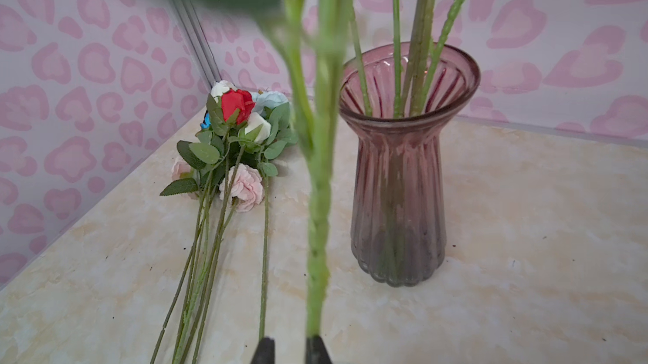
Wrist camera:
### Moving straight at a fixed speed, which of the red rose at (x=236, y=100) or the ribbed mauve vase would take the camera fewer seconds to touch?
The ribbed mauve vase.

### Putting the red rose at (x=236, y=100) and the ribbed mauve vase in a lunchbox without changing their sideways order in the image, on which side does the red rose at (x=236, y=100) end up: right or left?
Left.

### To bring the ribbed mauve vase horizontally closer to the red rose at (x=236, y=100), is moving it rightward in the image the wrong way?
Yes.

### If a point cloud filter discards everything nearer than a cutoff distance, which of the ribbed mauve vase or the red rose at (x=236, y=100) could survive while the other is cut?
The red rose.

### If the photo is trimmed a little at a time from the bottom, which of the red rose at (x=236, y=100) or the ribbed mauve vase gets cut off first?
The ribbed mauve vase.

